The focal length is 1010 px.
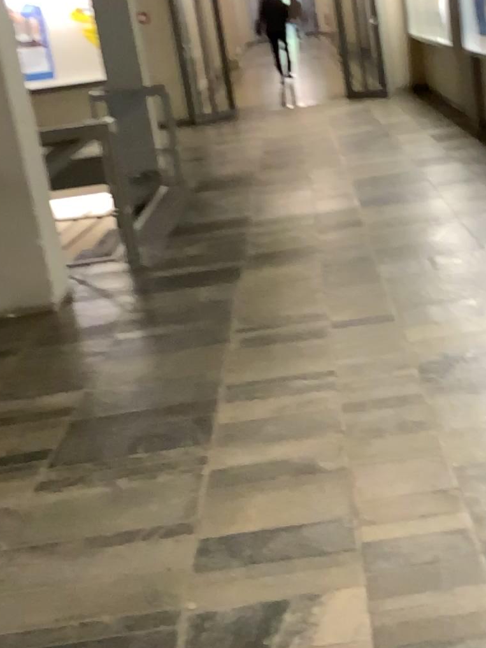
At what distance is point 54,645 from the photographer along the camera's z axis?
8.29 feet

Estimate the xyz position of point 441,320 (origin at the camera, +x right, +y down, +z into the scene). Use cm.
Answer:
(85, -2, 433)

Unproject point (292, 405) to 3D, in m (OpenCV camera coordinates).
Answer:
(0.18, 0.30, 3.72)

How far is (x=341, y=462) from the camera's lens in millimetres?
3208

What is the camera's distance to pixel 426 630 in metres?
2.30

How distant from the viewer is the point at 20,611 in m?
2.71

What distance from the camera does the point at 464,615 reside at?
2.33 meters

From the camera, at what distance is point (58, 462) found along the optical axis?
3573 mm

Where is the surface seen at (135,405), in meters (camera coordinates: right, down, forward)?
(-0.41, 0.31, 3.97)

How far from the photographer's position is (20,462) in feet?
11.9

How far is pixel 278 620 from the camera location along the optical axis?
2449 mm

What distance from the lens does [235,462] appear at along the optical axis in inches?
131
